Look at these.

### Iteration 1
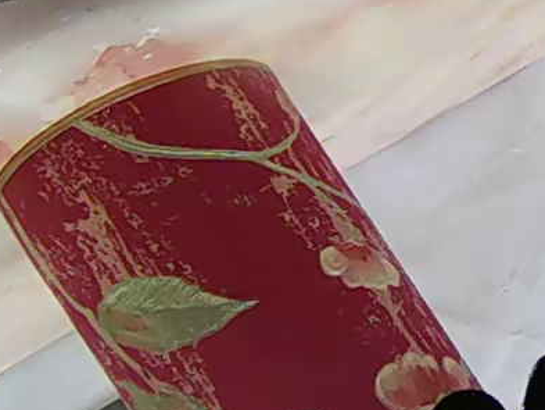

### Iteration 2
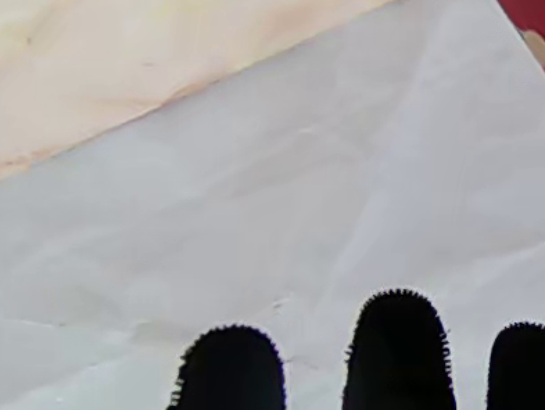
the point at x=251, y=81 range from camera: 43.0 centimetres
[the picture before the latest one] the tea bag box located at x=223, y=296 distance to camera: 24.4 centimetres
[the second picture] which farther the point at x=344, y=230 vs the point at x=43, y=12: The point at x=344, y=230
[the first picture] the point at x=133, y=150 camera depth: 25.5 centimetres
